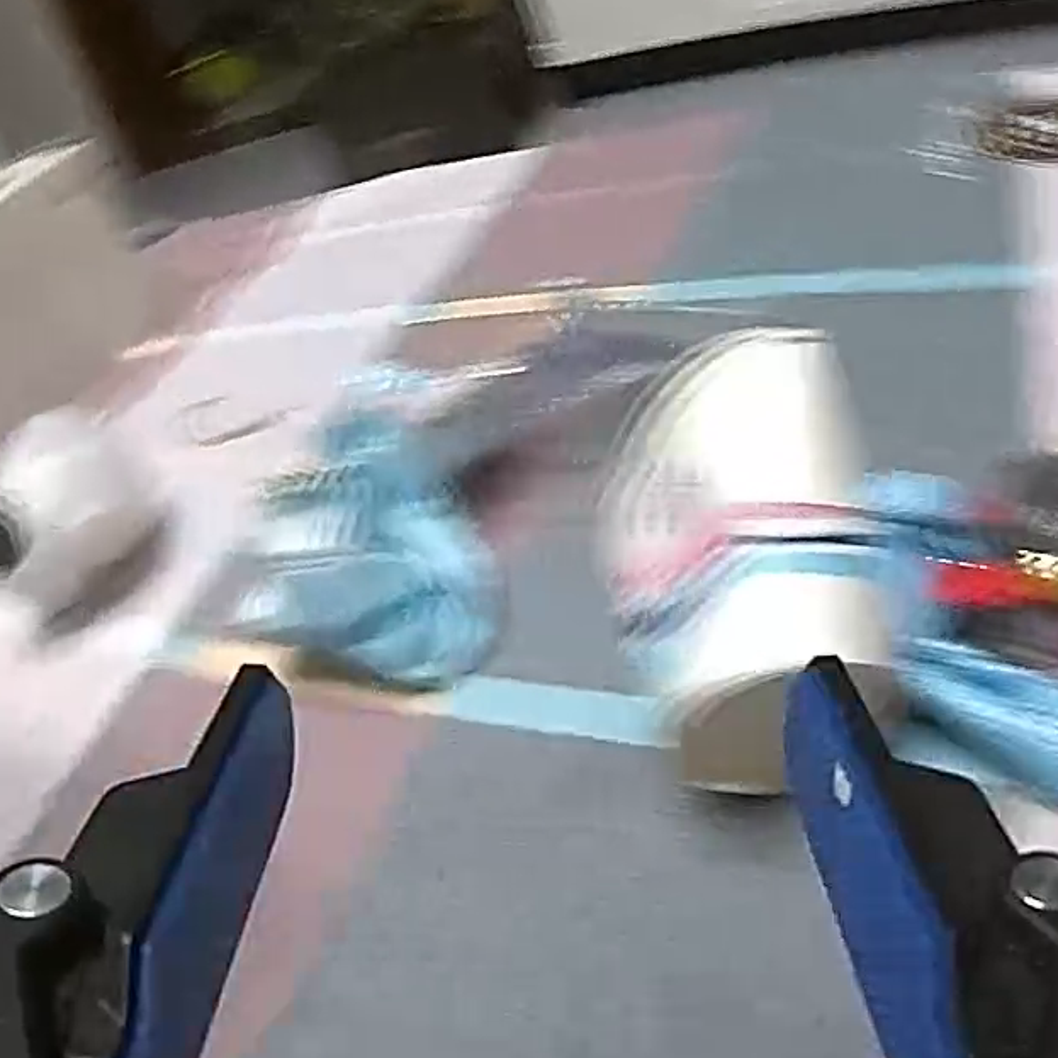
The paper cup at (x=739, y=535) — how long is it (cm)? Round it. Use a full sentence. Lengthwise, the paper cup at (x=739, y=535) comes in at around 10 cm.
